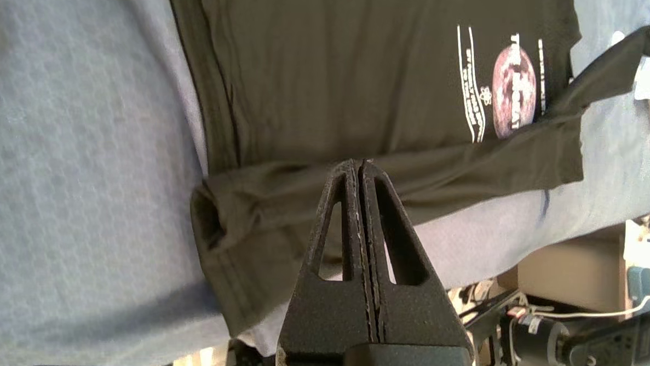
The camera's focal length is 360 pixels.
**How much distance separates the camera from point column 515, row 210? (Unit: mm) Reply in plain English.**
Point column 515, row 210 has a depth from the camera of 496 mm.

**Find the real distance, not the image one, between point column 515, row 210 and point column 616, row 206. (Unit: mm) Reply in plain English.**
Measured point to point, point column 515, row 210 and point column 616, row 206 are 554 mm apart.

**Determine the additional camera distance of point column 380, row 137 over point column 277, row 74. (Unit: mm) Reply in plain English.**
Measured from the camera, point column 380, row 137 sits behind point column 277, row 74 by 62 mm.

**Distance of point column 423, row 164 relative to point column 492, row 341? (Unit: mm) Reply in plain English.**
The distance separating point column 492, row 341 and point column 423, row 164 is roughly 456 mm.

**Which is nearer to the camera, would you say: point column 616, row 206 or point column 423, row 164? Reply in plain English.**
Point column 616, row 206 and point column 423, row 164 differ in depth, and the closer of them is point column 423, row 164.

